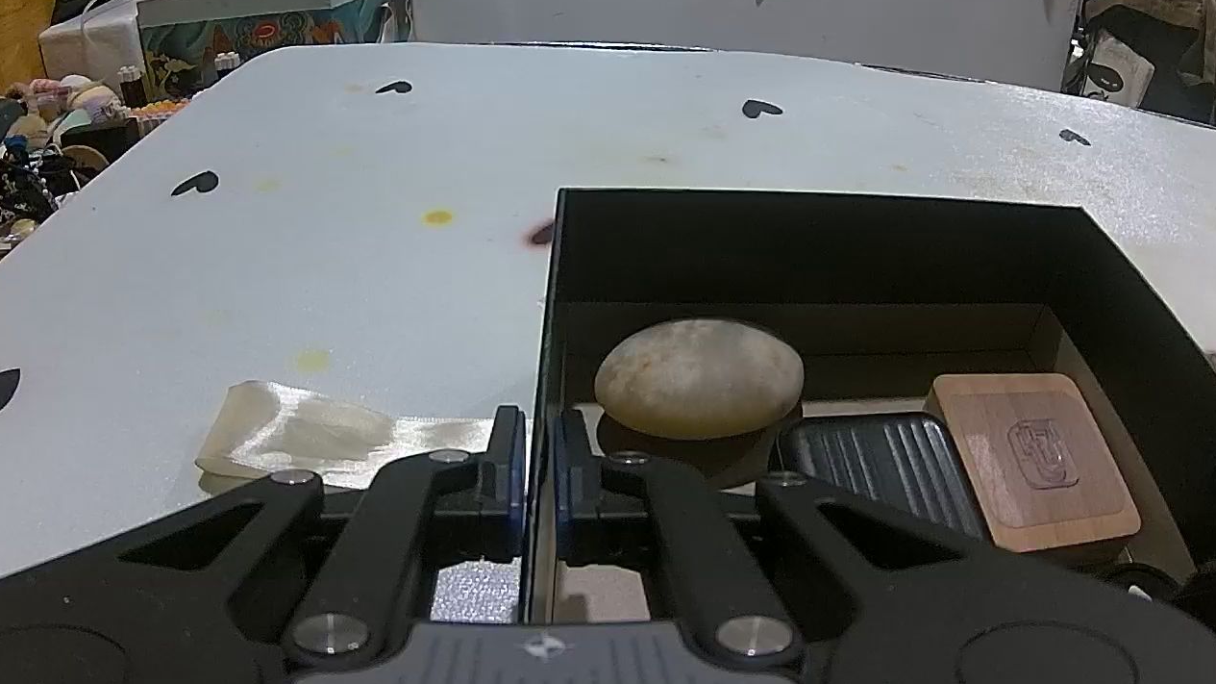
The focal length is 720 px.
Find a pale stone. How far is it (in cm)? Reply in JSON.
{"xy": [685, 378], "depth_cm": 20.5}
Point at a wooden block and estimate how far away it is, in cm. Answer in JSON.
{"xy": [1037, 461], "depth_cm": 18.0}
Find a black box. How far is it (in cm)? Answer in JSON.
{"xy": [888, 295], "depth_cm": 23.3}
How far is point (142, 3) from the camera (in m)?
0.847
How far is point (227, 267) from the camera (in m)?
0.309
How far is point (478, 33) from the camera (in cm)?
112.3
